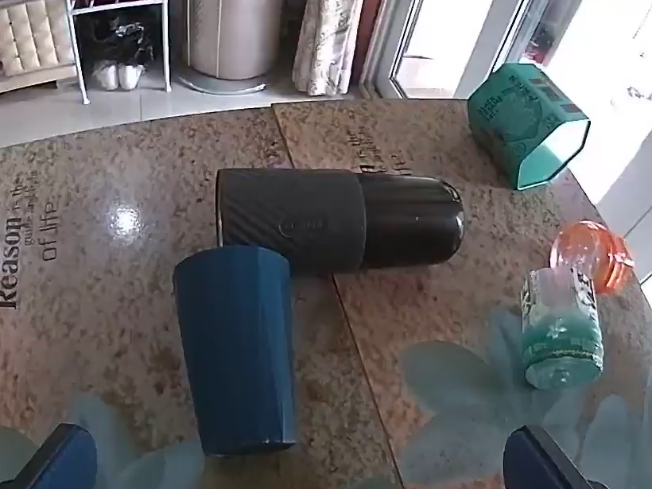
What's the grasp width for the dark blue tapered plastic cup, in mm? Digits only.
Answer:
63
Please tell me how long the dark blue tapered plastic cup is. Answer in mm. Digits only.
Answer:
118
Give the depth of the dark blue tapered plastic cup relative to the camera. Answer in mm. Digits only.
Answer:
276
